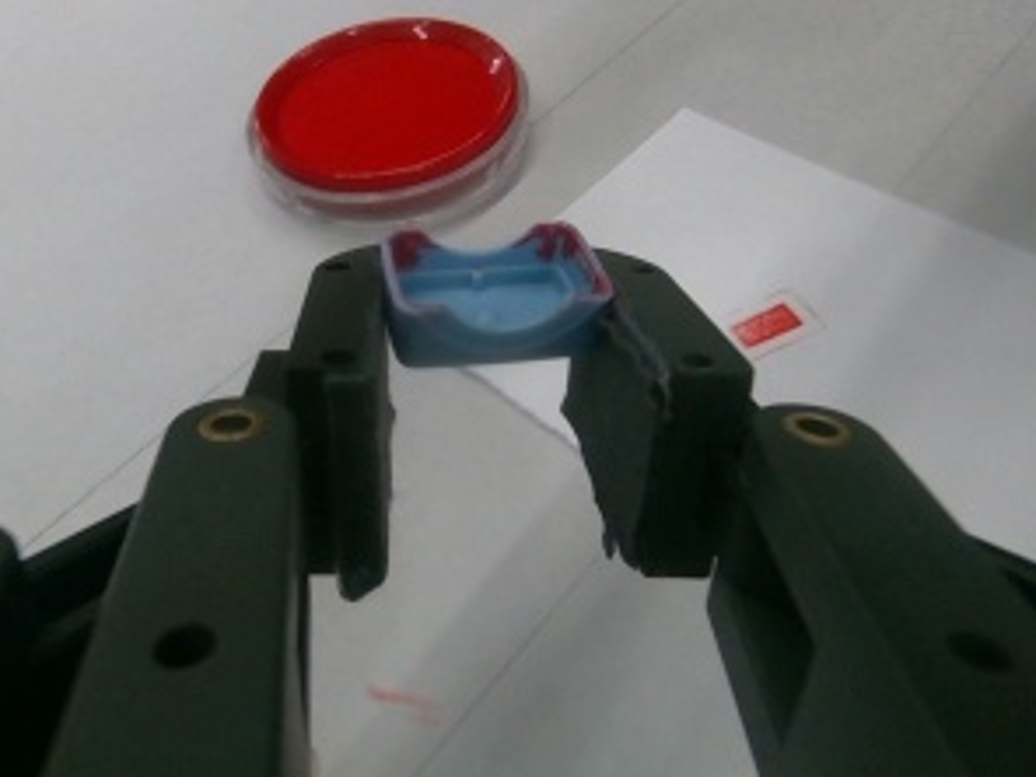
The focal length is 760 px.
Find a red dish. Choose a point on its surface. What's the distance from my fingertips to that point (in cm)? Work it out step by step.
Where the fingertips would meet: at (464, 352), depth: about 10.8 cm
Red dish: at (390, 106), depth: about 21.3 cm
Forward = object depth - fingertip depth = 21.3 - 10.8 = 10.5 cm
Right of the fingertips: about -1.6 cm
Down from the fingertips: about -7.4 cm
Distance = sqrt(forward^2 + right^2 + down^2) = sqrt(10.5^2 + (-1.6)^2 + (-7.4)^2) = 12.9 cm
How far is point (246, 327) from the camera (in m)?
0.189
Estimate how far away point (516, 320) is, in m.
0.079
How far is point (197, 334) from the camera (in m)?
0.189
